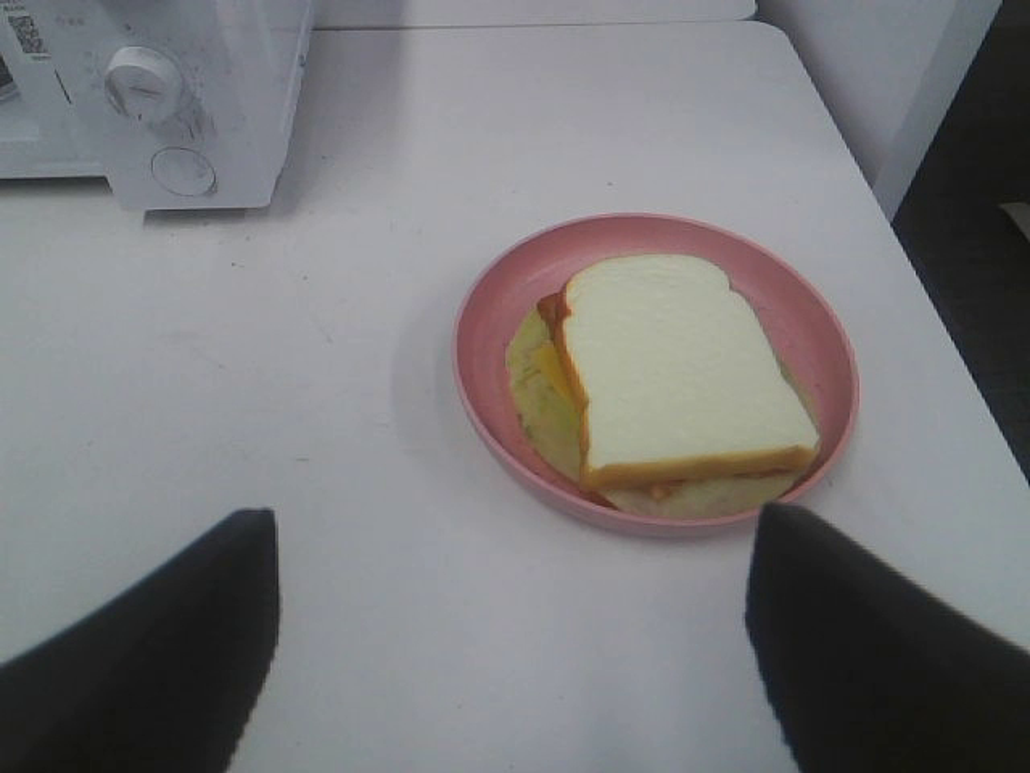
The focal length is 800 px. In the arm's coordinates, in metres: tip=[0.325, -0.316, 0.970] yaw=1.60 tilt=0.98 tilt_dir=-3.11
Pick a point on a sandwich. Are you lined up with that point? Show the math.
Sandwich: at (686, 371)
Spot straight below the gripper: below the picture
Offset right in the picture ≈ 0.088 m
Offset up in the picture ≈ 0.172 m
Picture right, in the arm's axes = (cos(yaw), sin(yaw)) = (cos(1.60), sin(1.60)) = (-0.029, 1.000)
Picture up, in the arm's axes = (-sin(yaw), cos(yaw)) = (-1.000, -0.029)
Move = offset right × picture right + offset up × picture up = 0.088 × (-0.029, 1.000) + 0.172 × (-1.000, -0.029) = (-0.175, 0.083) m
Target = tip + move = (0.325, -0.316) + (-0.175, 0.083) = (0.150, -0.233) m
Length of the move = √((-0.175)² + 0.083²) = 0.194 m
Lined up (within 0.02 m)? 0.194 ≥ 0.02, so no
